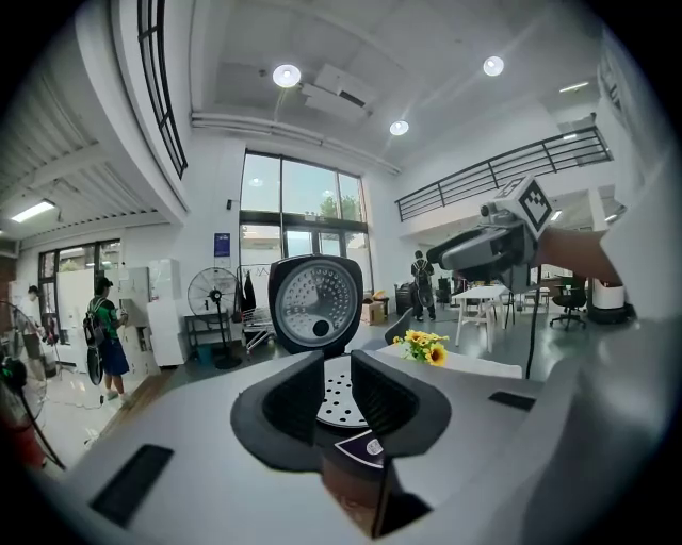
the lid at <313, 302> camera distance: 41.8 cm.
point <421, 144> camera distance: 406.0 cm.
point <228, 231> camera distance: 271.1 cm.
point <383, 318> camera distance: 387.4 cm.
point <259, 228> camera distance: 325.6 cm.
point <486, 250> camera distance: 15.6 cm.
